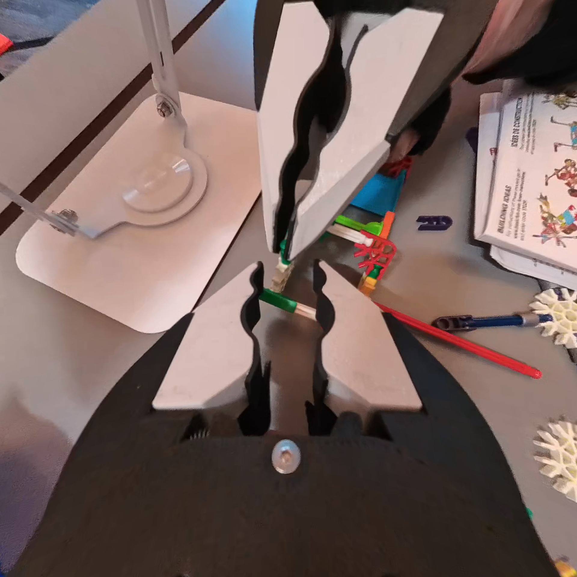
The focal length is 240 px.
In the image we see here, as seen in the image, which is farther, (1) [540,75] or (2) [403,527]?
(1) [540,75]

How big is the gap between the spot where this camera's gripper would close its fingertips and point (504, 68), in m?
0.197

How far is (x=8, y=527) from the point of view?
0.140m

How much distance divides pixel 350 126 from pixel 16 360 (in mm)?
259

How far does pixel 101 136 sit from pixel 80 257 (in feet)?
0.461

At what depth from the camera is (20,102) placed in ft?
0.895

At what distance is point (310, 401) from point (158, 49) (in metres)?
0.274

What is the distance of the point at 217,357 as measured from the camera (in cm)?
7.5

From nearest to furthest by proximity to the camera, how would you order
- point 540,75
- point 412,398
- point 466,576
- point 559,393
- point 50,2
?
point 466,576 → point 412,398 → point 559,393 → point 540,75 → point 50,2

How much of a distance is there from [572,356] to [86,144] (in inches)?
16.99

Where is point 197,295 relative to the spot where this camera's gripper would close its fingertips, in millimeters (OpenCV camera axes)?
(-67, 21, 26)

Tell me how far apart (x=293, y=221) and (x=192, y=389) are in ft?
0.261

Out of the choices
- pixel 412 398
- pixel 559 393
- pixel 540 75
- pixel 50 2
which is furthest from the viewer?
pixel 50 2

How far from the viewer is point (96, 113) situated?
258 millimetres

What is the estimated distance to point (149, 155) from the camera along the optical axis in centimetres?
22.3

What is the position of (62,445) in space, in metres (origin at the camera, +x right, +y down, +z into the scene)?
(-0.142, 0.099, 0.152)

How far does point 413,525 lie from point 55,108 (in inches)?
16.83

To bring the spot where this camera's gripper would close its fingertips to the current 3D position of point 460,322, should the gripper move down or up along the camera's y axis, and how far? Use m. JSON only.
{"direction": "down", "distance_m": 0.038}

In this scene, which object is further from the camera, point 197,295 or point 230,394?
point 197,295

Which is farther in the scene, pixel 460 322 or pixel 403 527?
pixel 460 322

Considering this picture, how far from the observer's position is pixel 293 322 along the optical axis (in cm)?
17.0

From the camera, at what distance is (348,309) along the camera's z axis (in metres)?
0.095

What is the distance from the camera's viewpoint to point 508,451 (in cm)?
13.6

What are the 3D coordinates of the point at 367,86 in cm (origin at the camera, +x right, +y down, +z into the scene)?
(3.0, -7.8, 9.3)

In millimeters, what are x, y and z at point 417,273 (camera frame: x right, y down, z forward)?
(93, -11, 176)

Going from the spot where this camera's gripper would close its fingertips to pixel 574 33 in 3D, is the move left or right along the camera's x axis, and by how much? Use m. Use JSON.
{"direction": "right", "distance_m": 0.171}

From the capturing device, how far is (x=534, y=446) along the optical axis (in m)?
0.136
